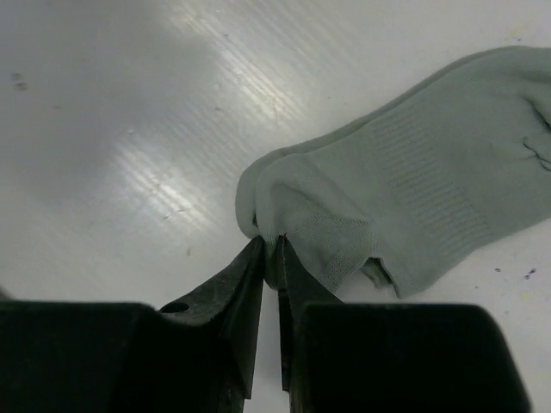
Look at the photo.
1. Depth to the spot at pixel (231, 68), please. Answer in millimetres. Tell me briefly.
Somewhere near 159 mm.
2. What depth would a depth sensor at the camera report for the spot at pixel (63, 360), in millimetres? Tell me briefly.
It's roughly 31 mm from the lens.
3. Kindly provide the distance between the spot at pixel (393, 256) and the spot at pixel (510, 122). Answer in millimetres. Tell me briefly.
I get 82 mm.
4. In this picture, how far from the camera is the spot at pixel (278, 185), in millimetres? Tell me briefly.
It's roughly 156 mm from the lens.
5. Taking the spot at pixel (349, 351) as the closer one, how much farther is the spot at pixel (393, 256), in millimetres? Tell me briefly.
My estimate is 127 mm.
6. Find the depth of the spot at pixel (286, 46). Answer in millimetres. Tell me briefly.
Depth: 159 mm.
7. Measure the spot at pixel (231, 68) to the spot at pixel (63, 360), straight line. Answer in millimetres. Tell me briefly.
They're about 151 mm apart.
